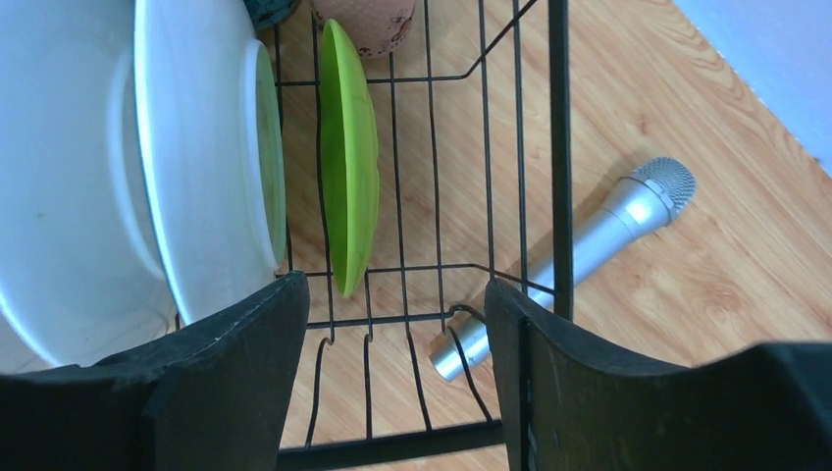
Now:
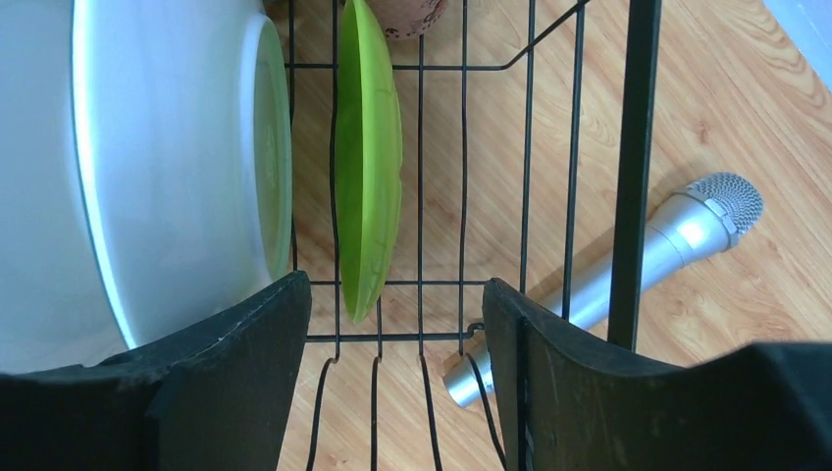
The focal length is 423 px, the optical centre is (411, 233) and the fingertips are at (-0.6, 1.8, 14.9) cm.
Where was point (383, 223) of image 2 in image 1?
[366, 221]
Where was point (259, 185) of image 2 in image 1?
[264, 187]
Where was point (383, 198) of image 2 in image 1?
[364, 198]
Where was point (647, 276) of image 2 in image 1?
[600, 252]
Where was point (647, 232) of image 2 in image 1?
[600, 213]
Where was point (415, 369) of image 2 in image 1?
[404, 351]
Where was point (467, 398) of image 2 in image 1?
[451, 373]
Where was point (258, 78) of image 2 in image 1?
[257, 89]
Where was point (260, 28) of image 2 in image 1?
[257, 50]
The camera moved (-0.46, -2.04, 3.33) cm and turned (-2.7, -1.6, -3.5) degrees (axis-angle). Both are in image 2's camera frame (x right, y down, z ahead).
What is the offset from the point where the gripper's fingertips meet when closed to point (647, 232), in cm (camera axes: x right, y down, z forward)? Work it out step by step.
Match in image 1: (600, 213)
Lens distortion: small
With the camera's turn undone = (600, 213) rotated by (2.7, 1.6, 3.5) degrees = (616, 205)
Shift in x = 616 - 647 = -31 px
Pixels from centre = 616 - 411 = 205 px
Depth = (focal length * move right - pixels from centre * move ahead) / shift = (423 * (-0.46) - 205 * 3.33) / (-31) = (-194.58 - 682.65) / (-31) = -877.23 / (-31) = 28.3 cm
Right of the camera = (x - centre x) * depth / focal length = (647 - 411) * 28.3 / 423 = 15.8 cm
Down from the camera = (y - centre y) * depth / focal length = (232 - 233) * 28.3 / 423 = -0.1 cm
Offset = (right, down, depth) - fingertips = (15.8, -0.1, 28.3) - (-0.6, 1.8, 14.9) = (16.4, -1.9, 13.4) cm
Between the fingers? no
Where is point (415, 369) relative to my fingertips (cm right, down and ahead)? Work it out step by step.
Match in image 1: (404, 351)
Lens distortion: small
With the camera's turn undone = (404, 351) rotated by (2.7, 1.6, 3.5) degrees = (409, 329)
Shift in y = 329 - 369 = -40 px
Pixels from centre = 329 - 233 = 96 px
Depth = (focal length * move down - pixels from centre * move ahead) / shift = (423 * (-2.04) - 96 * 3.33) / (-40) = (-862.92 - 319.68) / (-40) = -1182.6 / (-40) = 29.6 cm
Right of the camera = (x - centre x) * depth / focal length = (415 - 411) * 29.6 / 423 = 0.3 cm
Down from the camera = (y - centre y) * depth / focal length = (369 - 233) * 29.6 / 423 = 9.5 cm
Offset = (right, down, depth) - fingertips = (0.3, 9.5, 29.6) - (-0.6, 1.8, 14.9) = (0.9, 7.7, 14.7) cm
Between the fingers? no
